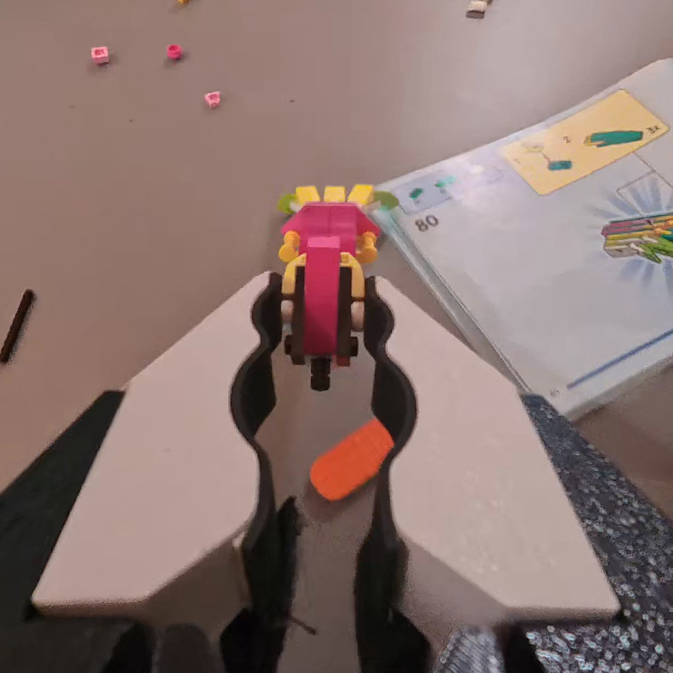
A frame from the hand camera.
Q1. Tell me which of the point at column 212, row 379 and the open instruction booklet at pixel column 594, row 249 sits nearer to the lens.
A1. The point at column 212, row 379 is the nearer one.

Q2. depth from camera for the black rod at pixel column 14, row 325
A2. I'd say 21.4 centimetres.

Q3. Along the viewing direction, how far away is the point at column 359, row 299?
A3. Roughly 13.8 centimetres.

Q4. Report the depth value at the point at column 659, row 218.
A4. 25.3 centimetres, roughly.

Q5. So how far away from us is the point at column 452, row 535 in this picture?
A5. Estimated at 7.1 centimetres.

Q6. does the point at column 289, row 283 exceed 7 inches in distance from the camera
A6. Nope

